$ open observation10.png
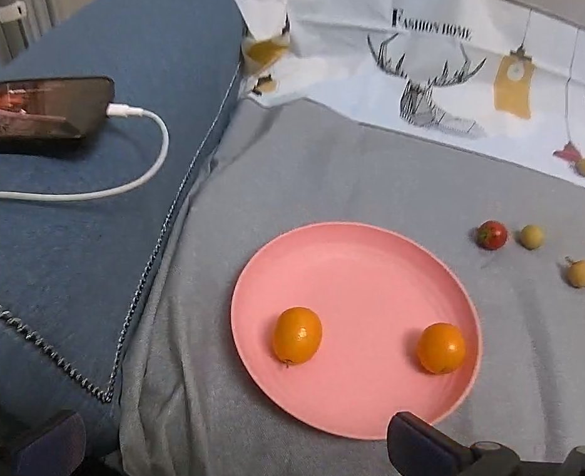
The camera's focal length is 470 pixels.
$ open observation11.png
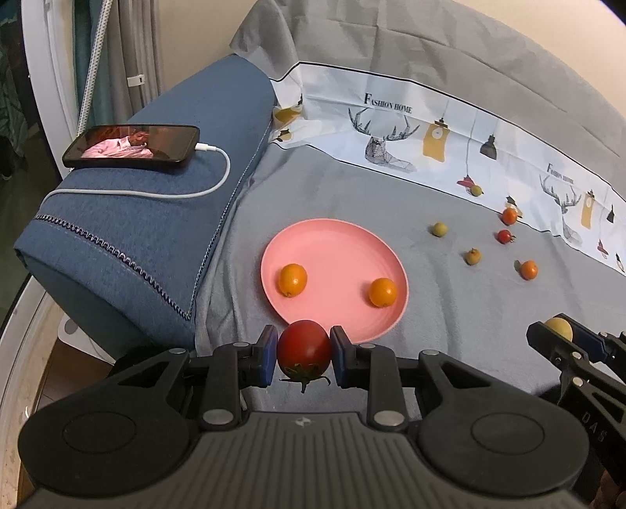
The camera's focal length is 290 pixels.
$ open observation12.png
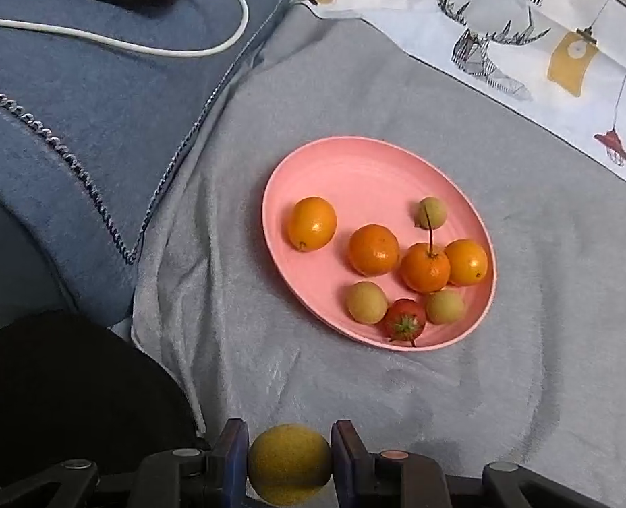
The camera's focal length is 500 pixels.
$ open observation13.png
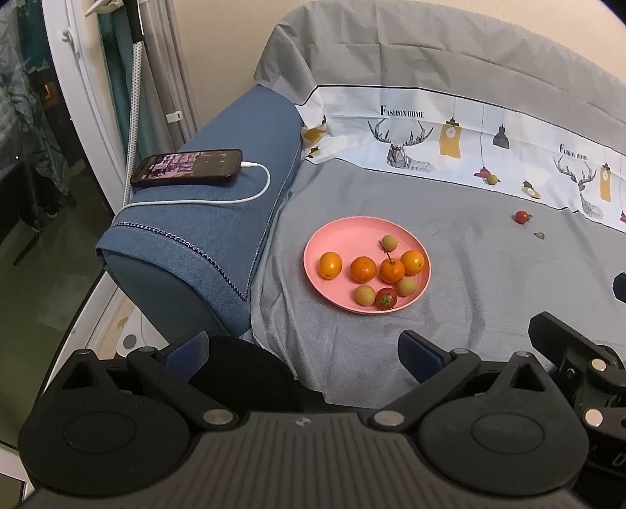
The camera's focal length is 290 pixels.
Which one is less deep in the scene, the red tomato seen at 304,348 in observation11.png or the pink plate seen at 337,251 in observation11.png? the red tomato
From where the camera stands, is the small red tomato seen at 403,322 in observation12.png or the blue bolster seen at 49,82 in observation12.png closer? the blue bolster
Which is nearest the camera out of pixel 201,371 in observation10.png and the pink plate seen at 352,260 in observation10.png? pixel 201,371 in observation10.png
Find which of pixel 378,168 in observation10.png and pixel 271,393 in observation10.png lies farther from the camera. pixel 378,168 in observation10.png
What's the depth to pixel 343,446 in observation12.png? about 11.6 cm
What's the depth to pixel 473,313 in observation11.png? about 39.5 cm
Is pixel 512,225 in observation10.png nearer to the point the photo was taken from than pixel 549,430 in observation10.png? no
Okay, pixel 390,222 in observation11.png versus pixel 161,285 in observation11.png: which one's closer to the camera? pixel 161,285 in observation11.png
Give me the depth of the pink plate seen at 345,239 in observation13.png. about 49.4 cm
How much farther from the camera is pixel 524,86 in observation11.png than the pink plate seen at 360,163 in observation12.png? 7.9 cm
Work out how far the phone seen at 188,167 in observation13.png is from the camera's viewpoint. about 37.2 cm
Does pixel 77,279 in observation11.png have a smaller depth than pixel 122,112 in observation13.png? yes
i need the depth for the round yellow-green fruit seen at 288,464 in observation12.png about 12.2 cm
